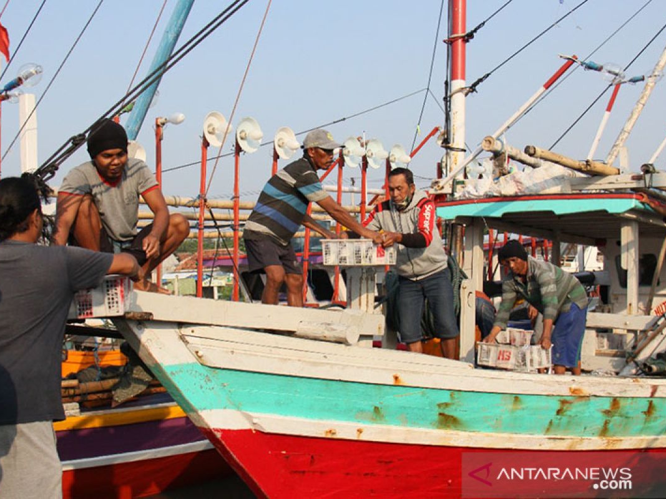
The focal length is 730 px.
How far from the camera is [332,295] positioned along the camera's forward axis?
15.9 m

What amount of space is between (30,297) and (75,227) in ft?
4.72

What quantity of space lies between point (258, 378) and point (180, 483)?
364 centimetres

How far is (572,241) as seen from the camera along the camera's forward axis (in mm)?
10003

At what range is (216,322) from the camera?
4693 millimetres

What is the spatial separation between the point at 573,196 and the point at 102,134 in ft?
13.9

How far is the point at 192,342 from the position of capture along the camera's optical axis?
4504 mm

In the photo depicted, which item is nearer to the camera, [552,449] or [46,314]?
[46,314]

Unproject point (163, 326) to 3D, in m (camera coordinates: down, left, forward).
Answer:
(0.47, 1.04, 4.47)

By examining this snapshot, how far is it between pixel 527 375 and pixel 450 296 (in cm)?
113

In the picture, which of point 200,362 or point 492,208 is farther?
point 492,208

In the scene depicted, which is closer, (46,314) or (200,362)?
(46,314)

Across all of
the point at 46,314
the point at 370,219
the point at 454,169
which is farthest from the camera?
the point at 454,169

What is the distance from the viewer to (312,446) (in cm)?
489

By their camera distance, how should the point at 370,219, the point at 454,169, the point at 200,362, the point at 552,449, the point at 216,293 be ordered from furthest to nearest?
the point at 216,293 > the point at 454,169 > the point at 370,219 > the point at 552,449 > the point at 200,362

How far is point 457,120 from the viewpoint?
8.08 metres

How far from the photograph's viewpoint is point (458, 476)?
17.8 ft

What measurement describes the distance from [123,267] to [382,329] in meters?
2.27

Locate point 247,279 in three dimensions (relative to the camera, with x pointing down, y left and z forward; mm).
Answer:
(318, 899, 7669)

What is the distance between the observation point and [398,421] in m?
5.02

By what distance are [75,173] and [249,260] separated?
159 cm

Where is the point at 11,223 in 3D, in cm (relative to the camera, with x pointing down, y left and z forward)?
(-12, 154, 351)

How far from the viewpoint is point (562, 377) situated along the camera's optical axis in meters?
5.46
